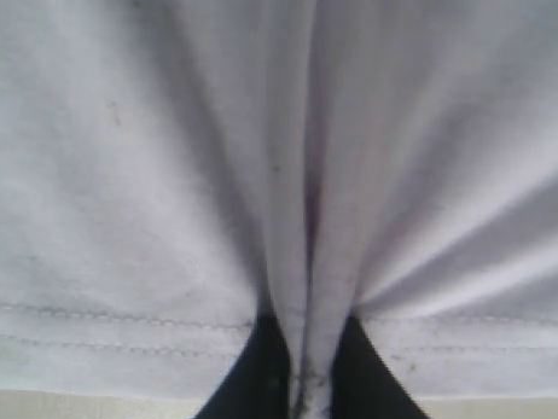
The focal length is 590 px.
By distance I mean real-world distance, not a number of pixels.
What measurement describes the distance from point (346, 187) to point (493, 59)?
3.3 cm

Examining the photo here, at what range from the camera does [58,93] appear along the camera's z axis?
3.93 inches

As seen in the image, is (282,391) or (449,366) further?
(449,366)

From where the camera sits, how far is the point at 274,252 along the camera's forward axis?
10.9cm

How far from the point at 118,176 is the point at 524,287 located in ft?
0.266

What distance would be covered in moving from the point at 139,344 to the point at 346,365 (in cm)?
4.5

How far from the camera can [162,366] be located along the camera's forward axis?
12.1 centimetres

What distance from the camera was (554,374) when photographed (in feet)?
0.399

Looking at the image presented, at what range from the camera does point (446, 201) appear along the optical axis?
107 mm

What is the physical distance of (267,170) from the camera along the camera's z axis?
0.340 feet

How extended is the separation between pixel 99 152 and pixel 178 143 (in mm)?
14

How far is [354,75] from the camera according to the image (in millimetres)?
97

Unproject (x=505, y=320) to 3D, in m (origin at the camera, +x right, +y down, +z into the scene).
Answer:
(0.046, 0.023, 0.121)

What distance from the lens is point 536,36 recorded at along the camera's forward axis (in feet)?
0.315

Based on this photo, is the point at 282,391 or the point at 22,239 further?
the point at 22,239

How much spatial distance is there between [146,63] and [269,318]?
5.2 centimetres

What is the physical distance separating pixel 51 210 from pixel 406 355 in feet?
0.242

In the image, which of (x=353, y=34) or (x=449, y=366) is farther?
(x=449, y=366)

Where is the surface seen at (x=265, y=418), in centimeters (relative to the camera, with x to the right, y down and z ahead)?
(-0.2, 2.8, 8.1)

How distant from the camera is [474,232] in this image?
11.1 cm

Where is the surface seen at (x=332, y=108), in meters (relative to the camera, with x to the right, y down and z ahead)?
(0.009, -0.017, 0.099)
